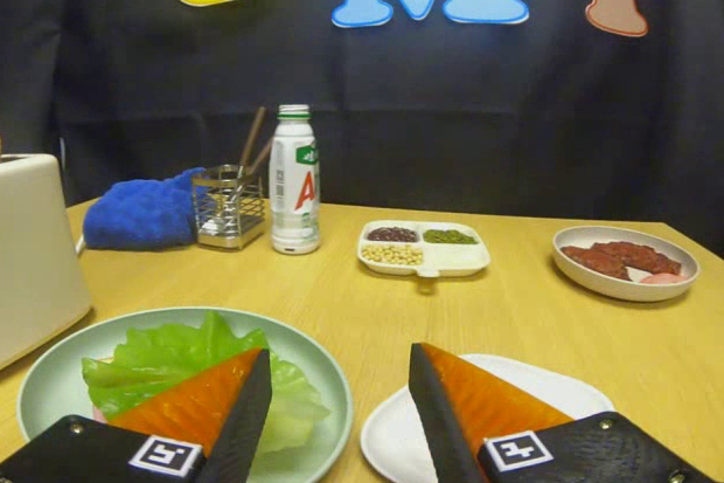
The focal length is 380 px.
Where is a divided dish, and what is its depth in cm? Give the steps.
Pixel: (425, 247)
Opposite edges: (356, 246), (489, 253)
Apparent size = √((489 - 356)² + (253 - 246)²) = 133 px
Real size ≈ 16.5 cm
Depth = focal length · real size / apparent size = 380 · 16.5 / 133 = 47.1 cm
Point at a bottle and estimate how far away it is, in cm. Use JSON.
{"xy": [294, 179], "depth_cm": 45.1}
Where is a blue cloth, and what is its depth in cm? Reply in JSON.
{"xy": [145, 212], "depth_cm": 46.3}
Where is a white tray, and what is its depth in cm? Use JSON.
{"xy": [390, 442], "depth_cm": 17.3}
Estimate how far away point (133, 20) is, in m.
0.72
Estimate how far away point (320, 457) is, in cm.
15.4
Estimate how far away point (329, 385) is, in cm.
21.1
